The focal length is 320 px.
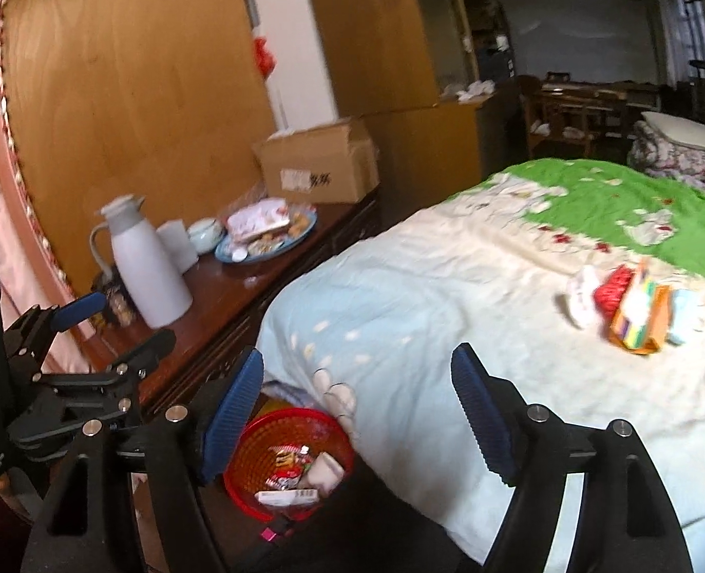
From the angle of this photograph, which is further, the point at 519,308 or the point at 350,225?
the point at 350,225

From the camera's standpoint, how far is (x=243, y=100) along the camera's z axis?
3.448ft

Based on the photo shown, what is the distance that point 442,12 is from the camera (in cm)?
94.0

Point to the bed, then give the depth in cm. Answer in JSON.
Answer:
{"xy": [460, 299], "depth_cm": 35.6}

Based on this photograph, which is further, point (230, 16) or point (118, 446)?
point (230, 16)

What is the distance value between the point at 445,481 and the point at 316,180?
3.281 ft

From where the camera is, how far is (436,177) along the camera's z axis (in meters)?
1.074

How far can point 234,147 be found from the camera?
1072 mm

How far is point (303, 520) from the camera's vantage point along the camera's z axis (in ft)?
1.092

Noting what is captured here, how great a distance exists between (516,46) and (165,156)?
385.8cm

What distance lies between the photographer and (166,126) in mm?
815

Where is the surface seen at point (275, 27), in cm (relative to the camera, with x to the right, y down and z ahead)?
(-33.1, -106.9, 95.9)

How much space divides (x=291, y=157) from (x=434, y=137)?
51.0cm

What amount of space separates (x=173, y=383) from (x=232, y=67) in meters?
1.143

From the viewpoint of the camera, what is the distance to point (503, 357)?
278 millimetres

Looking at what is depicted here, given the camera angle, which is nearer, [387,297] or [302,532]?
[302,532]

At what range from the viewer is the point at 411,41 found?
2.662ft

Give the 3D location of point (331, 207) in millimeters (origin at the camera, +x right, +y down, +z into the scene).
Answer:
(-71, -264, 1034)
